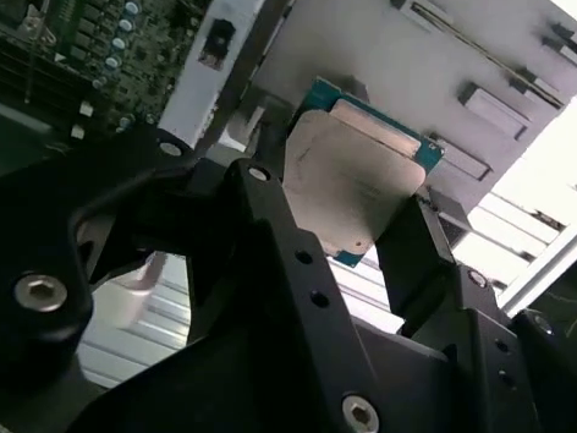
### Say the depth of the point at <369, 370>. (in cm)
7.1

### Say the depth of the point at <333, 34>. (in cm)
34.1

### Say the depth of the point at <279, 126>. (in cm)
14.4

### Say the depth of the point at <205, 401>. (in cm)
6.6

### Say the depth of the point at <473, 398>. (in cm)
8.0

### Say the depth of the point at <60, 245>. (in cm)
7.3

